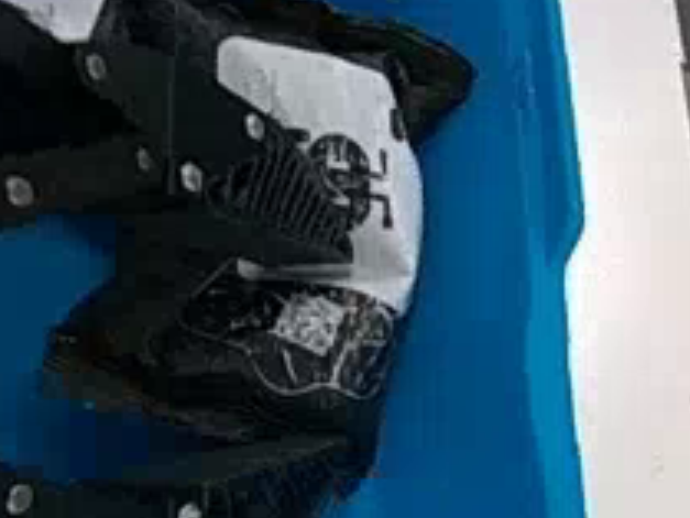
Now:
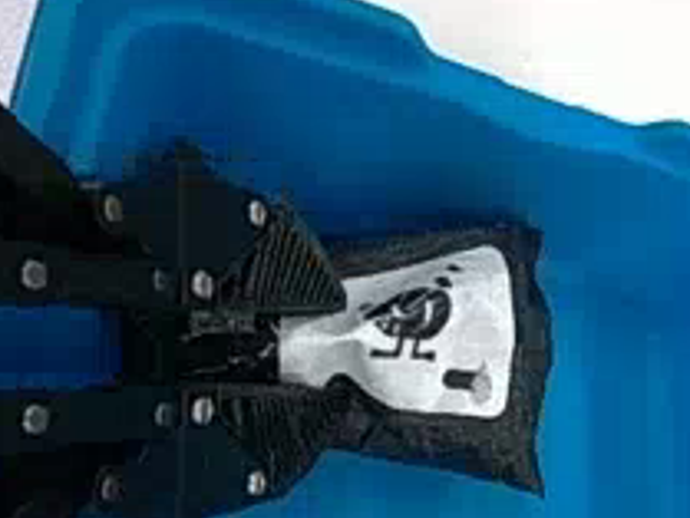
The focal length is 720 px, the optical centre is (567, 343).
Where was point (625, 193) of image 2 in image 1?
out of view
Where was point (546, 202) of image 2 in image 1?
out of view
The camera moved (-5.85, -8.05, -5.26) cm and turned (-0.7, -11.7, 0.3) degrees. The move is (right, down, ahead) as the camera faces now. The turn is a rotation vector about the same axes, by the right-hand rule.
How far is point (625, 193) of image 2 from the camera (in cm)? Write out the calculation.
Same point in image 1: out of view, so can't triangulate
Depth ≈ 24.2 cm
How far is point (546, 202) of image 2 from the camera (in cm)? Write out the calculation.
Same point in image 1: out of view, so can't triangulate
Depth ≈ 24.0 cm
